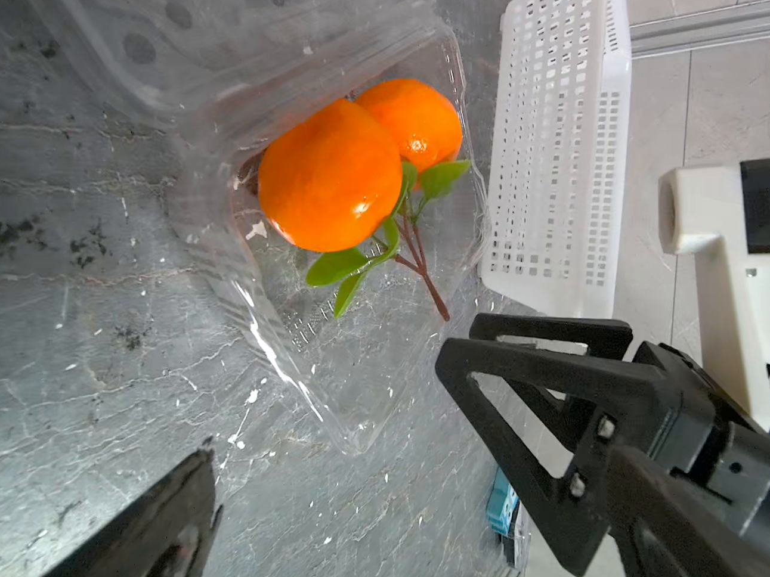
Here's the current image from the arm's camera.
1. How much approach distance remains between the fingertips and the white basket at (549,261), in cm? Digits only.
23.4
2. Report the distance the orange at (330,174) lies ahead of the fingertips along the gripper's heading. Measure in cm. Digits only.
8.4
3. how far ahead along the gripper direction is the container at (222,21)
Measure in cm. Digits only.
12.4
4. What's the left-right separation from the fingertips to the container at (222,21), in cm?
left: 7.8
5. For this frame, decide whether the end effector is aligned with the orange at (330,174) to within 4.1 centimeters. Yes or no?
no
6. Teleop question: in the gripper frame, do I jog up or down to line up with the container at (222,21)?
up
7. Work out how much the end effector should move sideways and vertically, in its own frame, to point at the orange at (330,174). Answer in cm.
left: 3.1, up: 4.5
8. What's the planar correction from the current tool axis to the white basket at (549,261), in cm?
right: 11.3, down: 7.0
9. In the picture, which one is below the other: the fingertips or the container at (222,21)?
the fingertips
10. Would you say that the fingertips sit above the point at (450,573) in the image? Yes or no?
yes
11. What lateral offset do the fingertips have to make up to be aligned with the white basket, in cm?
right: 11.3
